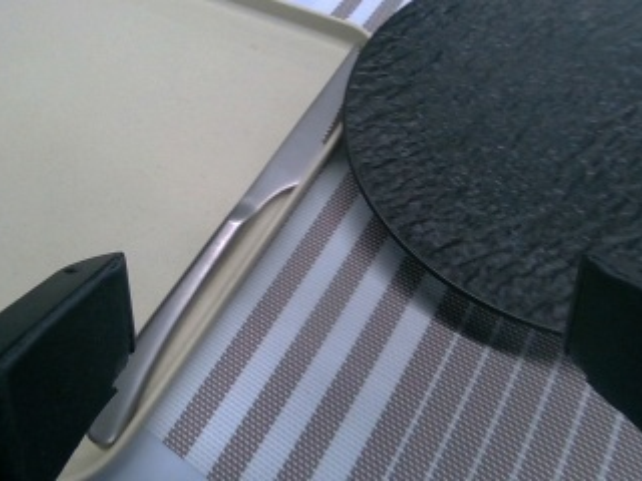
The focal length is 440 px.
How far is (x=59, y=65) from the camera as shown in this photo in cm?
26.5

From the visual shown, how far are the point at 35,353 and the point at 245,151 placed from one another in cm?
18.1

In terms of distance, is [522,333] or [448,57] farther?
[448,57]

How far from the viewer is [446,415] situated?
17.0 centimetres

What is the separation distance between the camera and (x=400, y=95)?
22.0 cm

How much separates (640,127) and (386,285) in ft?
0.474

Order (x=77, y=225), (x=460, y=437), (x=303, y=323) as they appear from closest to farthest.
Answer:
(x=460, y=437) → (x=303, y=323) → (x=77, y=225)

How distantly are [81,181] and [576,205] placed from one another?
0.799 feet

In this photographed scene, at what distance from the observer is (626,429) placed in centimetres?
16.6

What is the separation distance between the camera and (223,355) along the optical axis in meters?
0.184

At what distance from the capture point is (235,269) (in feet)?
0.660

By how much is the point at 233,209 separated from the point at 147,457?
11.4 centimetres

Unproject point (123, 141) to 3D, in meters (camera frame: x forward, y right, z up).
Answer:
(0.237, -0.110, 0.055)

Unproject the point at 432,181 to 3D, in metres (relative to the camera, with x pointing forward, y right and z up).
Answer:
(0.199, 0.050, 0.027)

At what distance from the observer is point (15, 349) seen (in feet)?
0.188

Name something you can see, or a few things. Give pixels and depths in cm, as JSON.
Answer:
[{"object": "metal knife", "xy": [195, 275], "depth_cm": 20.1}]

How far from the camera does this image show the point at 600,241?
188mm
